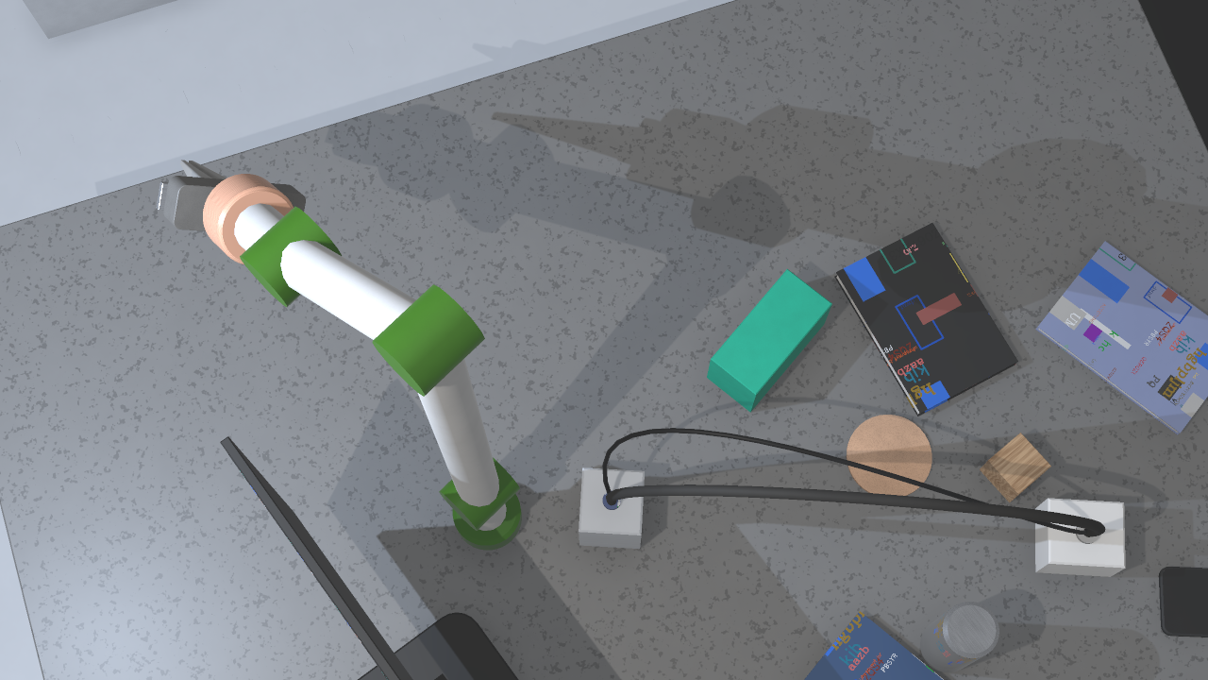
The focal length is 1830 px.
- camera depth of the coaster at [890, 453]: 1.9 meters.
- spatial distance the book at [925, 319] to the cube at [1015, 467]: 0.2 meters.
- the block at [768, 340] depth estimate: 1.8 meters.
